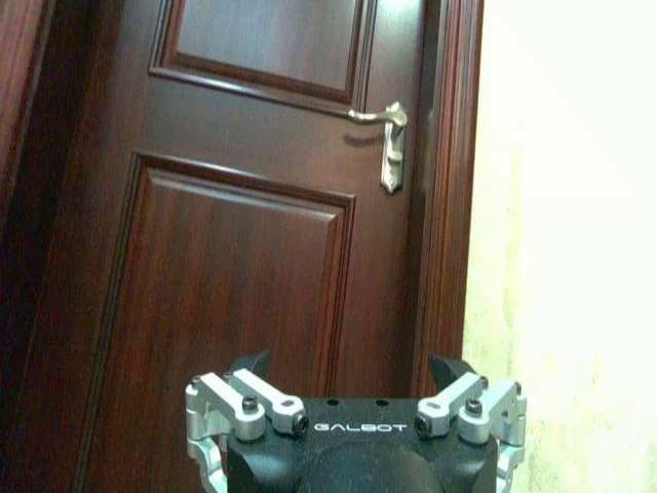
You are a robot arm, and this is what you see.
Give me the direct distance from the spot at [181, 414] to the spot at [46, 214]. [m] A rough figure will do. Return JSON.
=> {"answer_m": 0.37}
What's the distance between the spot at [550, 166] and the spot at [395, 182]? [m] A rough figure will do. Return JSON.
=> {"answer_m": 0.28}
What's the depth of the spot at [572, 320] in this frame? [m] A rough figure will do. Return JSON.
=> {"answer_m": 0.57}
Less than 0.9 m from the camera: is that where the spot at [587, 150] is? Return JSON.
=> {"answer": true}
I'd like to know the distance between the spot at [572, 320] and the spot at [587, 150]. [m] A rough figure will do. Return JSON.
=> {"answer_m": 0.24}
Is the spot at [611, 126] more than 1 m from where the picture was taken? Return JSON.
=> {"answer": false}
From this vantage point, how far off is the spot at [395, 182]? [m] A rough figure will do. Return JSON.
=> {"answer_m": 0.68}
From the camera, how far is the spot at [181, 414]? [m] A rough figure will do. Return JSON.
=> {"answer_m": 0.61}
